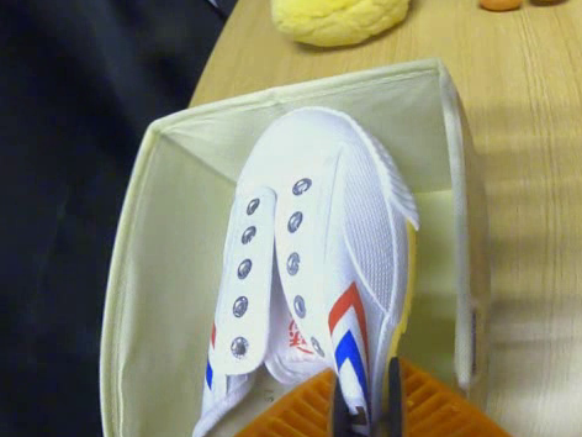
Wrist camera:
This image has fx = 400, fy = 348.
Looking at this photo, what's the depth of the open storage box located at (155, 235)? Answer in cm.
27.2 centimeters.
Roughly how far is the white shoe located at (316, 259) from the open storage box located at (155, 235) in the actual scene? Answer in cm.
16.9 centimeters.
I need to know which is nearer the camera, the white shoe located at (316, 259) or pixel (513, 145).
The white shoe located at (316, 259).
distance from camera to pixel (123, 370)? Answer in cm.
23.6 centimeters.
